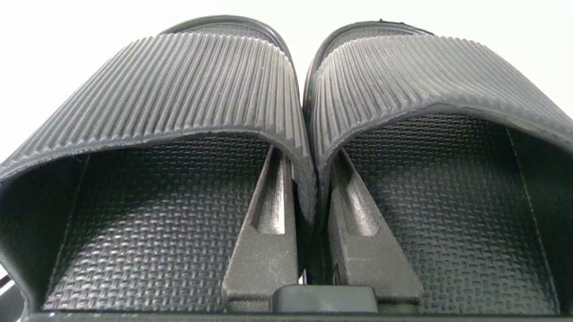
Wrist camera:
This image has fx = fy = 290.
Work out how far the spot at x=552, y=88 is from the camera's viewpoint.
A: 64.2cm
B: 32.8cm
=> B
